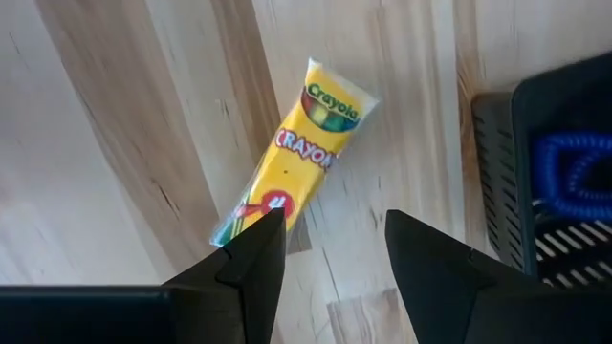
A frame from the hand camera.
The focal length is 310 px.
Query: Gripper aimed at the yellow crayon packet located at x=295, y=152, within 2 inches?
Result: yes
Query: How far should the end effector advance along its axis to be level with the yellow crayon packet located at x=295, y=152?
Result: 1.2 inches
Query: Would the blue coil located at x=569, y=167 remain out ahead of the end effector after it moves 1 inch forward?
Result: yes
